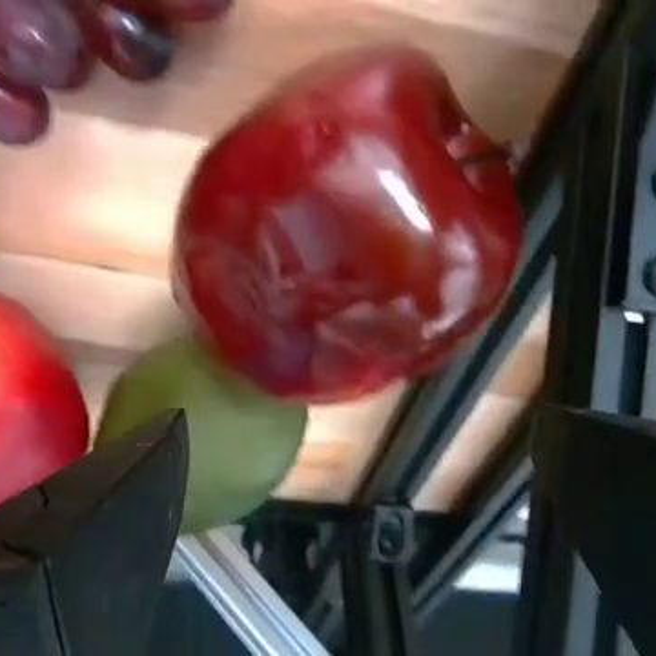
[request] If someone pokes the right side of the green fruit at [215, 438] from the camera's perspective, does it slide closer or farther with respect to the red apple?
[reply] farther
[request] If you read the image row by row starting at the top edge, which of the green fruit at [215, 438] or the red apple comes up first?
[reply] the red apple
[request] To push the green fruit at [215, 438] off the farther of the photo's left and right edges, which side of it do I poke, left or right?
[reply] left
